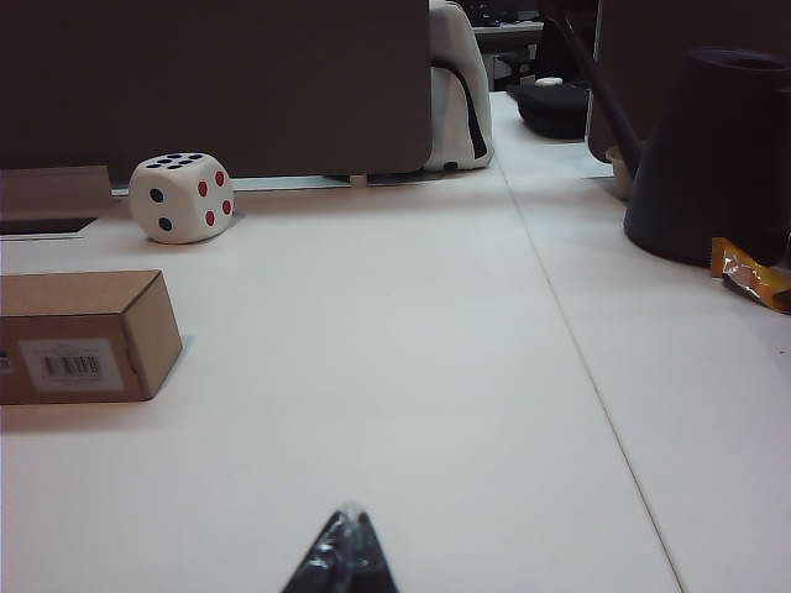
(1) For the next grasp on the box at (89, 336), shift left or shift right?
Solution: Left.
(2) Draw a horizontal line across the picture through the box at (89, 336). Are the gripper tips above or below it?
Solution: Below.
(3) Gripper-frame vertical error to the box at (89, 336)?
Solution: Down 12.6 cm.
